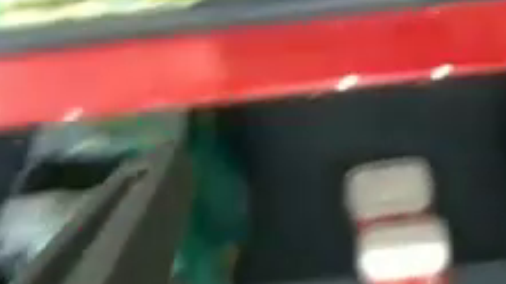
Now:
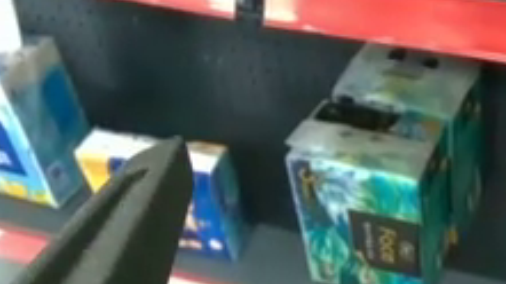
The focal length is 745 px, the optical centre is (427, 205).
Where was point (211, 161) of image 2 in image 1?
out of view
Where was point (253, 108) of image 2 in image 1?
out of view
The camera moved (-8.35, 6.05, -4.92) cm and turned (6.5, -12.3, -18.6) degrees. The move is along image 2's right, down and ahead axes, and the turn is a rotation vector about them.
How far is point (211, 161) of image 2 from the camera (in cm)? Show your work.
Same point in image 1: out of view, so can't triangulate
Estimated depth ~ 74.4 cm
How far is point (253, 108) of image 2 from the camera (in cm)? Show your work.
Same point in image 1: out of view, so can't triangulate
Estimated depth ~ 94.5 cm
